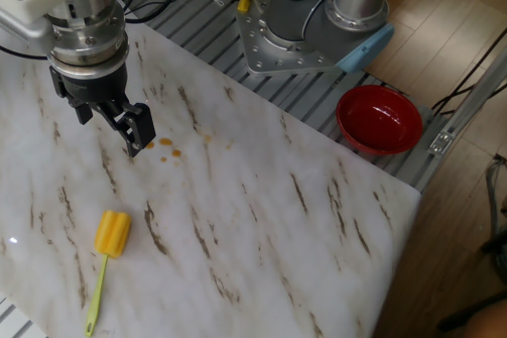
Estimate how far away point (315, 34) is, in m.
0.907
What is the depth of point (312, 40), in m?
0.923
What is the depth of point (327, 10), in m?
0.854
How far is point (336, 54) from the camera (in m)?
0.894
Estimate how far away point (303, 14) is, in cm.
91.0
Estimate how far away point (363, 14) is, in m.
0.804
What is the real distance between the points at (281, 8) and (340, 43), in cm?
15.0
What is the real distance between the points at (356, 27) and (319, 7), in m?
0.101
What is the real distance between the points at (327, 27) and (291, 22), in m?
0.093
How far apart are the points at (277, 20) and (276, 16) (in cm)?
0.9
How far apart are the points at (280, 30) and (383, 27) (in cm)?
21.5
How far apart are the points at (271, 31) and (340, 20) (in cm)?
19.9
